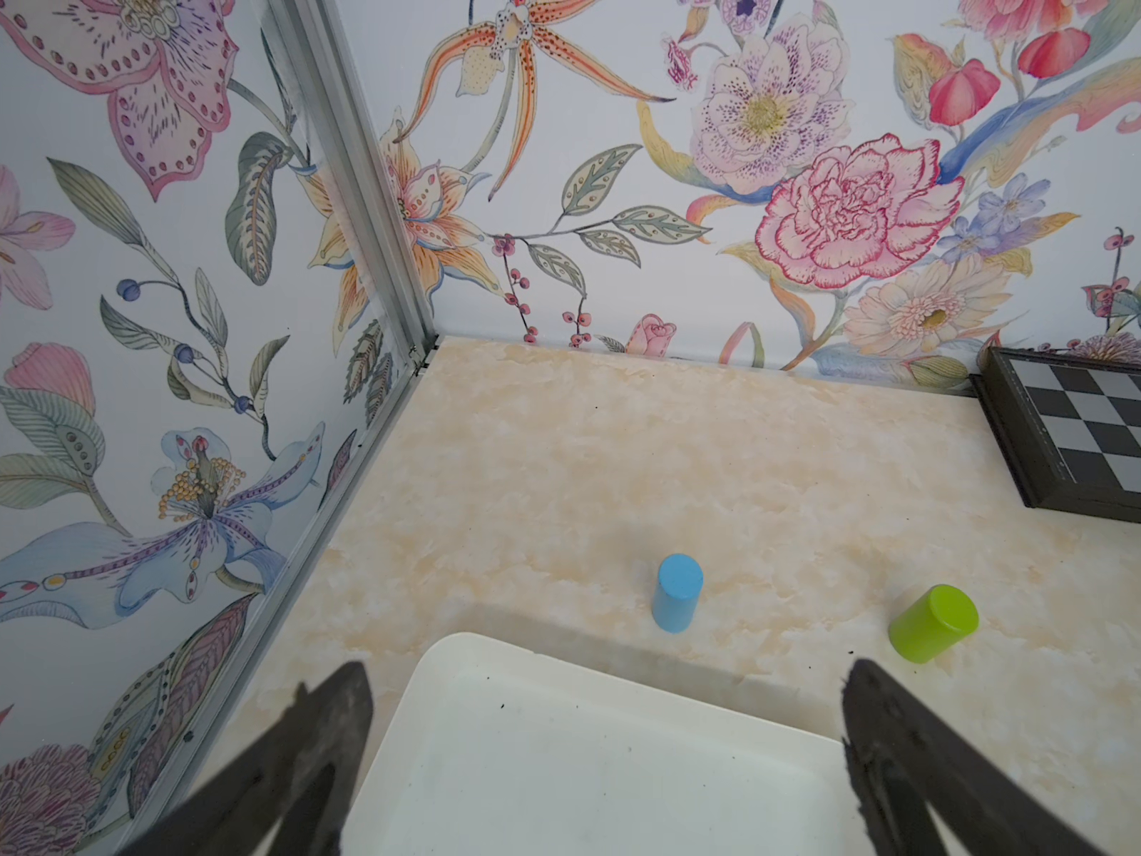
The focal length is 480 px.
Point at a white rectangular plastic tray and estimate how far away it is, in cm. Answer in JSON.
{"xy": [534, 756], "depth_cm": 29.5}
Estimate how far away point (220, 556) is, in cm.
36.3
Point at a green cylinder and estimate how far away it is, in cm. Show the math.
Location: (938, 619)
Opposite edges: (895, 648), (969, 598)
Apparent size = sqrt((969 - 895)**2 + (648 - 598)**2) = 89 px
Physical size ~ 6.0 cm
Depth = focal length * physical size / apparent size = 480 * 6.0 / 89 = 32.4 cm
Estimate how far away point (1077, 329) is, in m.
0.46
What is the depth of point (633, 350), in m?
0.57
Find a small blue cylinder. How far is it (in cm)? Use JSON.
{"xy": [682, 575], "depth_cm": 31.3}
